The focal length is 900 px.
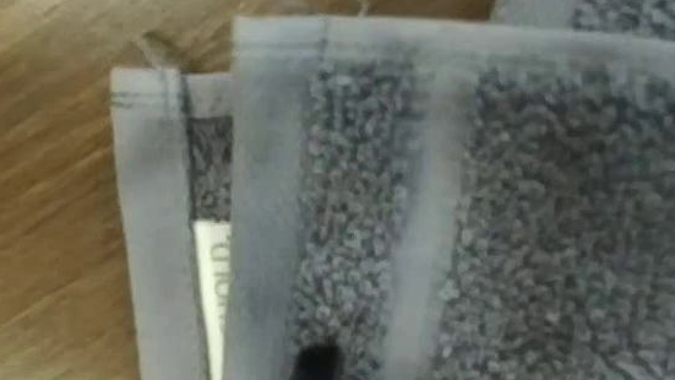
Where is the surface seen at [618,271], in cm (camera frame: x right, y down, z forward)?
(5.1, 1.5, 15.7)

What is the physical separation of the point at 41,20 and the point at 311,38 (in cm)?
6.4

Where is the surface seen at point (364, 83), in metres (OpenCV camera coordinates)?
(0.005, -0.019, 0.163)

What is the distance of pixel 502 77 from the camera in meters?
0.157

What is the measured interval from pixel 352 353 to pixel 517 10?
0.070m

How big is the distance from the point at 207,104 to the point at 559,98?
0.068 meters

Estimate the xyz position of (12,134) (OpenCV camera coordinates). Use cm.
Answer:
(-6.7, -1.1, 20.1)

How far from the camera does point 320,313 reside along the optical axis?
170 mm

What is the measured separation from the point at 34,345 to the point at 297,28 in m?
0.100

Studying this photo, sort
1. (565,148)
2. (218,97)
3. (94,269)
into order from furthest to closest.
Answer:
(94,269)
(218,97)
(565,148)

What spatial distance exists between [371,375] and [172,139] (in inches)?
2.37

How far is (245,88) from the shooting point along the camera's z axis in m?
0.170

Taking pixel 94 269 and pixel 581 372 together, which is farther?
pixel 94 269

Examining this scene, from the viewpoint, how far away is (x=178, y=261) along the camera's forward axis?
185 millimetres

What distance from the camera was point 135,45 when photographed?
190 mm

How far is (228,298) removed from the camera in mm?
177

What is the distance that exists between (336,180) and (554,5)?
51 millimetres

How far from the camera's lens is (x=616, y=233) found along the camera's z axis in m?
0.156

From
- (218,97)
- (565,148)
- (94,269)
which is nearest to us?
(565,148)

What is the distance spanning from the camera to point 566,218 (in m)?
0.158

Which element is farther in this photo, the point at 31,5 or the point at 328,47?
the point at 31,5

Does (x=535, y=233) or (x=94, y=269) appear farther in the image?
(x=94, y=269)

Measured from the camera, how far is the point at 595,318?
159 millimetres
